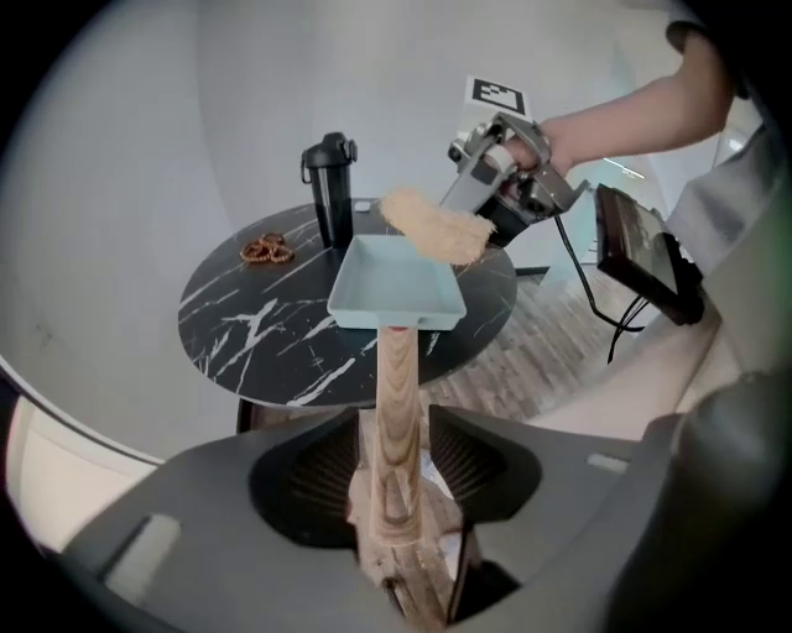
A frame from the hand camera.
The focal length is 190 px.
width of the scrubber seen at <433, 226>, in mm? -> Maybe 38 mm.
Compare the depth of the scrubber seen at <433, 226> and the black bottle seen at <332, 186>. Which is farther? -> The black bottle, I'd say.
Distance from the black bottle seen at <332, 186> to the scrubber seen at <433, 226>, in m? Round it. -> It comes to 0.28 m.
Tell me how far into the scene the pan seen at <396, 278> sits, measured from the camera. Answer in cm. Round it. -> Roughly 30 cm.
